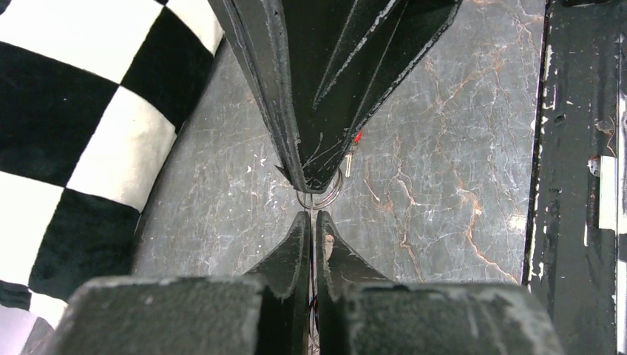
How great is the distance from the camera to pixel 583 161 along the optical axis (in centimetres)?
29.9

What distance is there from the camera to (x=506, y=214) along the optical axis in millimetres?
311

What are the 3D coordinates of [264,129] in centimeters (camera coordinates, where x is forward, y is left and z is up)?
(48.8, 8.3, 7.4)

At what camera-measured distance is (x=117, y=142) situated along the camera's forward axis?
1.426ft

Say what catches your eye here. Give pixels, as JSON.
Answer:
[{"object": "keyring", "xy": [314, 206]}, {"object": "red key", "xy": [358, 137]}]

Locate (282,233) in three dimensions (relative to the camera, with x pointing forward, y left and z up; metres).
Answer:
(0.409, 0.046, -0.070)

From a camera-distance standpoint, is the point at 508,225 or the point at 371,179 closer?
the point at 508,225

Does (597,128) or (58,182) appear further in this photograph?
(58,182)

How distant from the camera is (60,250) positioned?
39.4 centimetres

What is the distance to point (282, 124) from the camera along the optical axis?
0.10 m

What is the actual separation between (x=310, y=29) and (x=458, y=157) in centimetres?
31.1

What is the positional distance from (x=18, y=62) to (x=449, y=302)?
1.801 ft

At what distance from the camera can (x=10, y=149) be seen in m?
0.37

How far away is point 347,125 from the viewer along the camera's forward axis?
11.4cm

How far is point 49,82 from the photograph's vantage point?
39.8 cm

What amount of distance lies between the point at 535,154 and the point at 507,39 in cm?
15.2

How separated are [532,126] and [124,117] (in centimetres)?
50.6

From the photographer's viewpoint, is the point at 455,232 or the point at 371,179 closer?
the point at 455,232
